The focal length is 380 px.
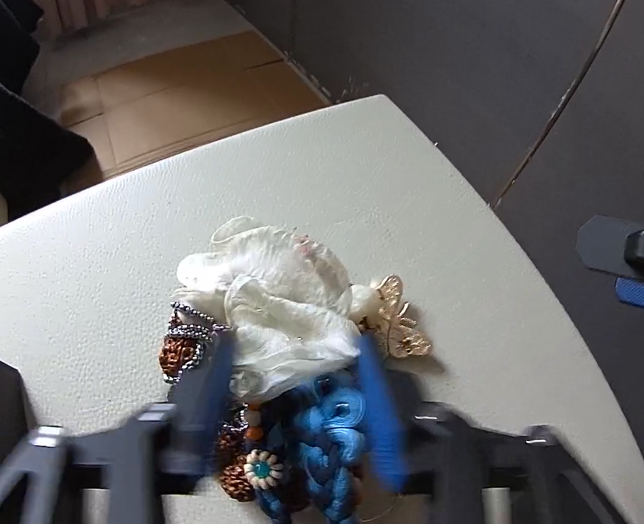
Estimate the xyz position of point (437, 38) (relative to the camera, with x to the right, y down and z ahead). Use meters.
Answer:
(0.205, -0.377, 0.541)

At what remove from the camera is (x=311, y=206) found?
197 mm

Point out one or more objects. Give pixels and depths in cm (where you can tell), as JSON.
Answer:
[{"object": "table", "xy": [60, 271], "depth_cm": 15.7}, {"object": "gold butterfly ornament", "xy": [396, 323], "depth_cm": 16.5}, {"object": "bright blue braided cord", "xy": [321, 466]}]

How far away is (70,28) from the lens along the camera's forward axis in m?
0.934

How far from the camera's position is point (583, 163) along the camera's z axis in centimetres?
41.8

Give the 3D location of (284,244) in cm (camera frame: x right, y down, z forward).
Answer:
(-1.4, -0.6, 14.1)

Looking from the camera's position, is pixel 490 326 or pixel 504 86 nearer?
pixel 490 326

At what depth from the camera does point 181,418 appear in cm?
7.7

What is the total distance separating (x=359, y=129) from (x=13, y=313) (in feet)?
0.753

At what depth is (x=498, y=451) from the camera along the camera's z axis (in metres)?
0.074

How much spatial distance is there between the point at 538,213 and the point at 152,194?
1.821ft

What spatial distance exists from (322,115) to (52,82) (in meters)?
1.143

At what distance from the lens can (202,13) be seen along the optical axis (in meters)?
1.111

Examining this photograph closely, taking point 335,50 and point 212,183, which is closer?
point 212,183

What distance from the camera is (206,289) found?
0.137 metres

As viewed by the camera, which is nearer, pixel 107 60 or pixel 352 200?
pixel 352 200

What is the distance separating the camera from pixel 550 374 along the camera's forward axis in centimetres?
16.7

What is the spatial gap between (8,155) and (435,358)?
0.685 meters
